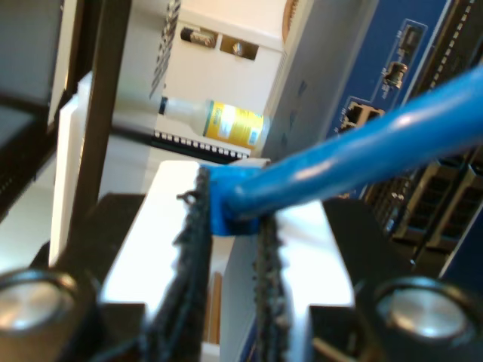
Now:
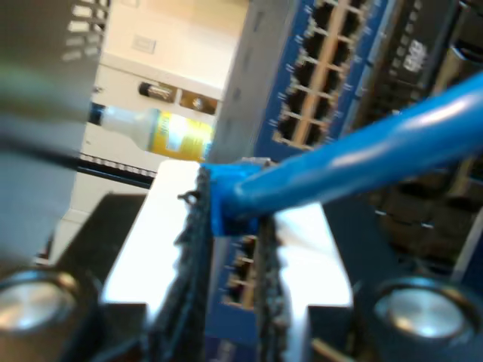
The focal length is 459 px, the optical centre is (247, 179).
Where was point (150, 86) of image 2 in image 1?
[192, 32]
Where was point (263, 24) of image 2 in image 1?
[306, 101]
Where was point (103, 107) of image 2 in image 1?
[166, 99]
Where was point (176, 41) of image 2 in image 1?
out of view
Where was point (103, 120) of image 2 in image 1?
[166, 110]
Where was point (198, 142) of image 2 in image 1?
[247, 130]
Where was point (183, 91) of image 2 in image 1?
[224, 36]
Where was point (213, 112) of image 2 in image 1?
[253, 58]
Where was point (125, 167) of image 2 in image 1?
[180, 140]
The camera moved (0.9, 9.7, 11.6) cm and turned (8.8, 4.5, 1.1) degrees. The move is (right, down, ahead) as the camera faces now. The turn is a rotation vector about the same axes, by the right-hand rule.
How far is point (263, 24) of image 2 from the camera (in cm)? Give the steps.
Match in image 1: (306, 101)
Lens distortion: small
Without the rotation = (306, 101) rotated by (-8.8, -4.5, -1.1) degrees = (268, 172)
Parallax in y = 172 − 24 = 148 px
Pixels from centre = 172 − 179 = -7 px
Depth = (focal length × move down − pixels from centre × move ahead) ÷ parallax = (459 × 9.7 − (-7) × 11.6) ÷ 148 = (4452.3 − (-81.2)) ÷ 148 = 4533.5 ÷ 148 = 30.6 cm
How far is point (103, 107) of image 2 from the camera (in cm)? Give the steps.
Match in image 1: (166, 99)
Lens distortion: small
Without the rotation = (166, 99) rotated by (-8.8, -4.5, -1.1) degrees = (129, 171)
Parallax in y = 171 − 107 = 64 px
Pixels from centre = 171 − 179 = -8 px
Depth = (focal length × move down − pixels from centre × move ahead) ÷ parallax = (459 × 9.7 − (-8) × 11.6) ÷ 64 = (4452.3 − (-92.8)) ÷ 64 = 4545.1 ÷ 64 = 71.0 cm
